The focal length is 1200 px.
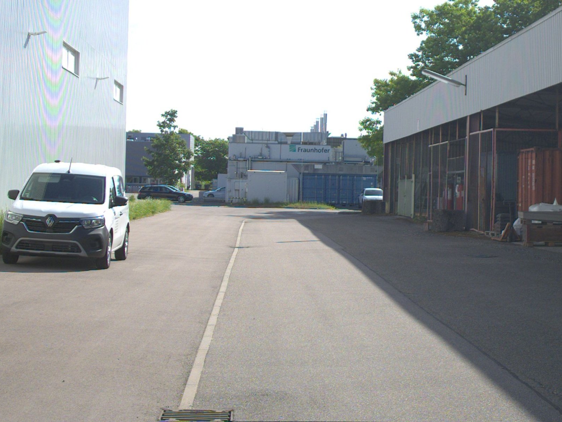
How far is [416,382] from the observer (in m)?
9.56

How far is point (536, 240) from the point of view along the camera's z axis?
29.9 meters

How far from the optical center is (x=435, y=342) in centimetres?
1182

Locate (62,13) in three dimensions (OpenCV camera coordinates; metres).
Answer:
(-7.60, -6.82, 41.86)

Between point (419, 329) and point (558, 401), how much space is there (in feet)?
14.2

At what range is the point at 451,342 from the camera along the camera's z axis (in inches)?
463

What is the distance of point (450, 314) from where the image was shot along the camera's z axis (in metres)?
14.4

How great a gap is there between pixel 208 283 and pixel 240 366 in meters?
8.27

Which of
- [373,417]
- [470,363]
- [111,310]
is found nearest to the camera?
[373,417]

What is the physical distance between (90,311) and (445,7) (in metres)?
63.9

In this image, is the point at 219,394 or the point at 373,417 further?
the point at 219,394

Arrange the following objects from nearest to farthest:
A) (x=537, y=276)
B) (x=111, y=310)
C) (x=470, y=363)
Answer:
(x=470, y=363) < (x=111, y=310) < (x=537, y=276)

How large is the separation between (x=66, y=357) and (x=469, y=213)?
30285mm

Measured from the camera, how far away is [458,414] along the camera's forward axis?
796cm

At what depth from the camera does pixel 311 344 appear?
11800 mm

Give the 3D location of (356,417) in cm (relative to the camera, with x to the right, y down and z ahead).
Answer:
(51, 139, 814)

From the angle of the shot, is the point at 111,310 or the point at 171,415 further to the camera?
the point at 111,310

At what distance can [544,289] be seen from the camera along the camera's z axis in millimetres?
17751

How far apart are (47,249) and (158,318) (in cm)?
652

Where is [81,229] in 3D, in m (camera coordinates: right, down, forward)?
(-3.32, 0.31, 20.03)

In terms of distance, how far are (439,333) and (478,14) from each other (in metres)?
64.7

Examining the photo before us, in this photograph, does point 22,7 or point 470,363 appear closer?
point 470,363

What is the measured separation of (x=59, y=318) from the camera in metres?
13.4
